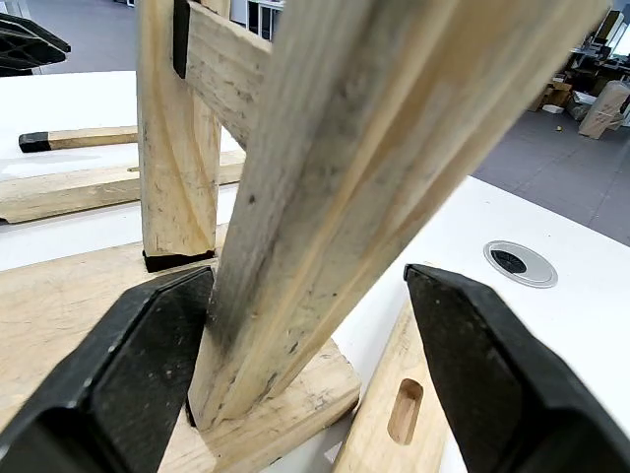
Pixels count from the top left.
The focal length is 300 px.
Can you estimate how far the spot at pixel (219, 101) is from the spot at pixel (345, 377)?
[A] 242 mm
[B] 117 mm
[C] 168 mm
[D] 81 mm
[B] 117 mm
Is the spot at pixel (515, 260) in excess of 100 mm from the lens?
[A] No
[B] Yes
[B] Yes
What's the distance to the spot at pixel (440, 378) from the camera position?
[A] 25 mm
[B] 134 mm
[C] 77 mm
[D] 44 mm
[C] 77 mm
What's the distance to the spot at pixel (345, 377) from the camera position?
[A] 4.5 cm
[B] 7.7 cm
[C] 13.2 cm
[C] 13.2 cm
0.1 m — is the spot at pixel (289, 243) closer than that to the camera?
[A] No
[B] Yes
[B] Yes
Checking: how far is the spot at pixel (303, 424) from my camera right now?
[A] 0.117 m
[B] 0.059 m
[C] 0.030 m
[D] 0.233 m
[A] 0.117 m
